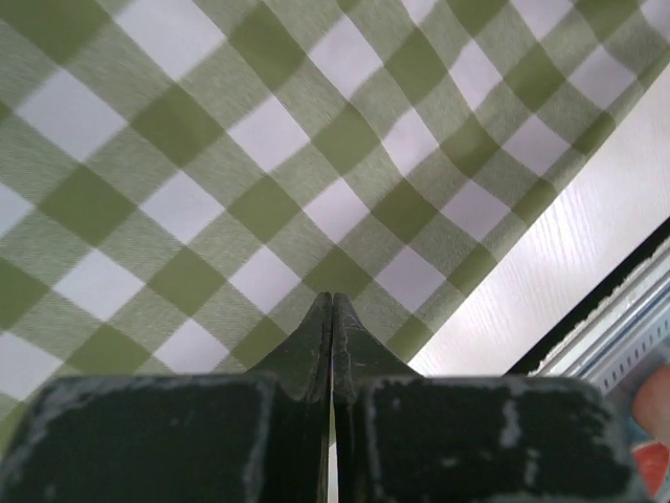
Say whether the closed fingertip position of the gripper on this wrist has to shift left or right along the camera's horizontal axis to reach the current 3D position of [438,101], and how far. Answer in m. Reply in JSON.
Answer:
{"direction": "right", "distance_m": 0.052}

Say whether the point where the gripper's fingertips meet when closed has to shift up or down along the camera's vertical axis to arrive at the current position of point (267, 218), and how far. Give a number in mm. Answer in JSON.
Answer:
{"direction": "up", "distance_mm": 34}

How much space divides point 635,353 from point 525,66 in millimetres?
357

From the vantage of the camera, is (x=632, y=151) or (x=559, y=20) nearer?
(x=559, y=20)

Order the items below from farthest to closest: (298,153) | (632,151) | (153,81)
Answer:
1. (632,151)
2. (298,153)
3. (153,81)

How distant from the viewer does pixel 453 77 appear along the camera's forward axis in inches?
7.84

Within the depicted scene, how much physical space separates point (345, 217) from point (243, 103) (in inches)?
2.78

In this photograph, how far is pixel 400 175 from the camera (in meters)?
0.207

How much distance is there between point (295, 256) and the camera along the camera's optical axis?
19.9cm

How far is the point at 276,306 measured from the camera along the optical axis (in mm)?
202

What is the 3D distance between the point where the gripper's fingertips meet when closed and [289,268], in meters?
0.056

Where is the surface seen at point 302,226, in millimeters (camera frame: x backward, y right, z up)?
(-197, -17, 12)

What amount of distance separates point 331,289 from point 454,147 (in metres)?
0.097

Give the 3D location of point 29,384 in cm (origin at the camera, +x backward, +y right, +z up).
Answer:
(-17.6, -13.4, -5.7)

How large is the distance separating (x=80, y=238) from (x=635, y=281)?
0.427 metres

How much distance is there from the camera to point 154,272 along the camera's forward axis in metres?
0.180

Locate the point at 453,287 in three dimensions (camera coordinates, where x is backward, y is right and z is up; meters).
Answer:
(-0.208, 0.059, -0.018)

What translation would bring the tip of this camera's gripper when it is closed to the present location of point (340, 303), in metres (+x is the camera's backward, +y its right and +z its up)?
(0.018, 0.003, 0.002)

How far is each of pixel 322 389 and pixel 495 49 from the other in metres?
0.198

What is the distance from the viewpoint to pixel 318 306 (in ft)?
0.414

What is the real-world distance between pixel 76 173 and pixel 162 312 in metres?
0.069

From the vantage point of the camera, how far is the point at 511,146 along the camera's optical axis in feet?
0.706

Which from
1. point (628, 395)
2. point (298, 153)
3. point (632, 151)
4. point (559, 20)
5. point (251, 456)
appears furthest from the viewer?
point (628, 395)

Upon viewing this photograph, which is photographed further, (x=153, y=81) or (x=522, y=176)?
(x=522, y=176)

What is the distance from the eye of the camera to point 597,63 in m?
0.213

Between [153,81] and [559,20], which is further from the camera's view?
[559,20]

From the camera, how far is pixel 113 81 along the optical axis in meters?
0.146
